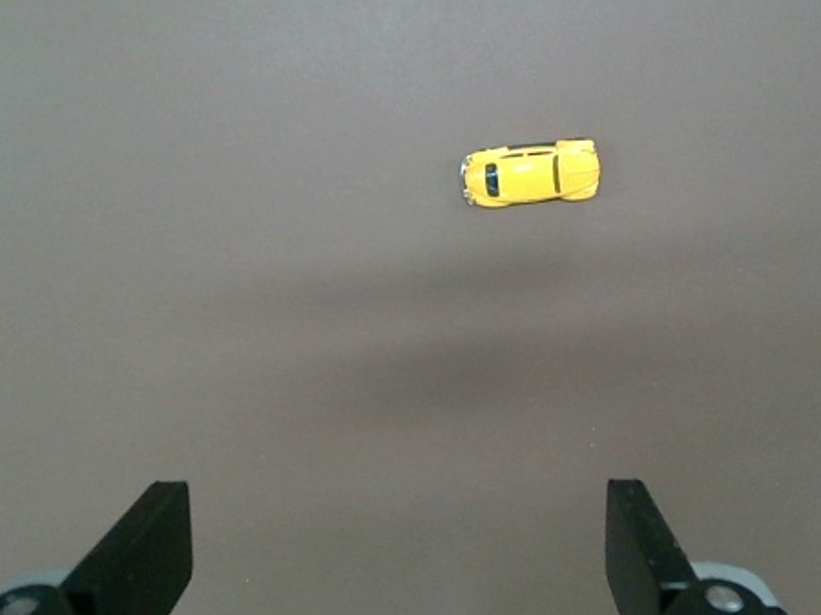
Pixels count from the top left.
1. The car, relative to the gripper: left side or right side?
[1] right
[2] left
1
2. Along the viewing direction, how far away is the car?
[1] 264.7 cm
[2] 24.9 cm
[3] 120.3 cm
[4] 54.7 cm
4
